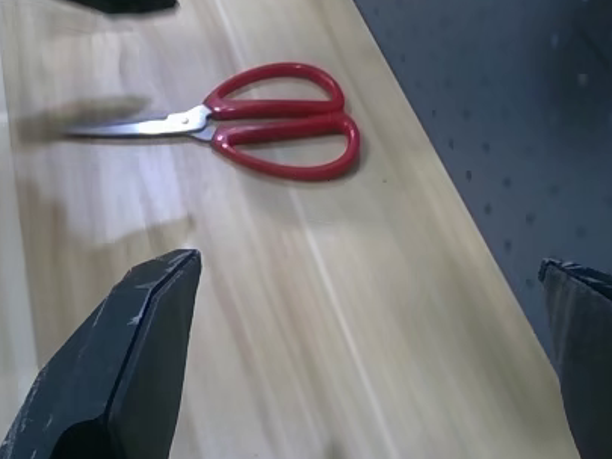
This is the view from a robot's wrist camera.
Of the two, the spot at <159, 402> and the spot at <136, 212>, which is closest to the camera? spot at <159, 402>
What's the depth to the spot at <440, 314>? I need it in inches. Round it. 12
What's the straight distance from the spot at <491, 103> over to the spot at <440, 314>? I need it in inches. Round it. 4
Depth check: is the spot at <117, 162> in front of the spot at <510, 414> from the camera's point of view? no
Guess how far the spot at <257, 355> is from the lens. I need it in inches. Round it. 11
Is the spot at <491, 103> in excess of 5 inches from the lens? yes
